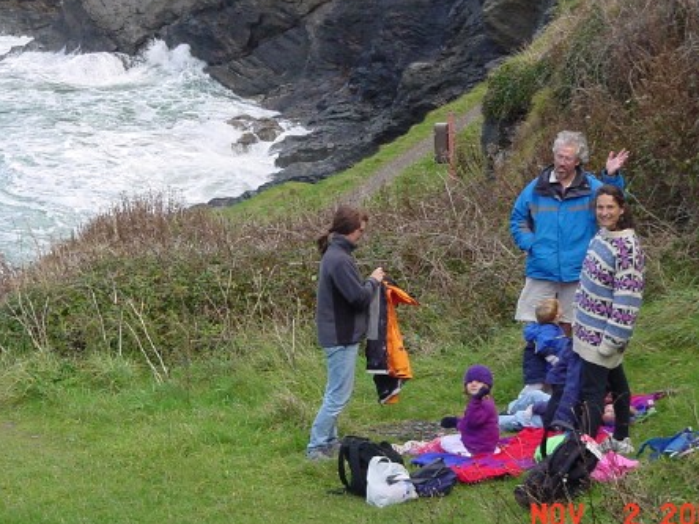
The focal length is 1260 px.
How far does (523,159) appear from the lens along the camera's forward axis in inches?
666

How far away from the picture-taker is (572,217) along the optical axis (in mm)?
9784

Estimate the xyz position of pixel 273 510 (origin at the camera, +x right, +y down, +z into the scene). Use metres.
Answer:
(-0.52, 1.68, 8.58)

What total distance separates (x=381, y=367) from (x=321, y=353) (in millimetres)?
3100

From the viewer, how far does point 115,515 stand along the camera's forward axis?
8615 millimetres

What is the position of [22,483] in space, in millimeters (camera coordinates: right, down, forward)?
(-2445, 1661, 9432)

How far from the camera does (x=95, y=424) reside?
11.7 m

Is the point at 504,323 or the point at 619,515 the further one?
the point at 504,323

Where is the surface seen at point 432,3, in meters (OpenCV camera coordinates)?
(2.69, -8.39, 40.92)

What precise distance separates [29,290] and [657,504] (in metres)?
10.7

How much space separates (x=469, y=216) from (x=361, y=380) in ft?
13.7

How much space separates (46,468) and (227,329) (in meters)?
4.56

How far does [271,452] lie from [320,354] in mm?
2868

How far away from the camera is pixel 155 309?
14.8 m

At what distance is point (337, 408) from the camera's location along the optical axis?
30.6ft

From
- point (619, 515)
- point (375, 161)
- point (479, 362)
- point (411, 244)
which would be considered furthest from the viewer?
point (375, 161)

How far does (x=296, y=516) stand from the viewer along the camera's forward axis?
8.40 metres

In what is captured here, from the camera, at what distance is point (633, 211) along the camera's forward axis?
1359 cm

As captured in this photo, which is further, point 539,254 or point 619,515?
point 539,254

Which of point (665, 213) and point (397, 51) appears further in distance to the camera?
point (397, 51)

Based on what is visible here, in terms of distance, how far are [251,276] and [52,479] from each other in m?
5.85

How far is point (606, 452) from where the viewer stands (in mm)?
7606

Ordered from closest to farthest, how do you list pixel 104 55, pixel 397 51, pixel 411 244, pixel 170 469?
pixel 170 469, pixel 411 244, pixel 397 51, pixel 104 55
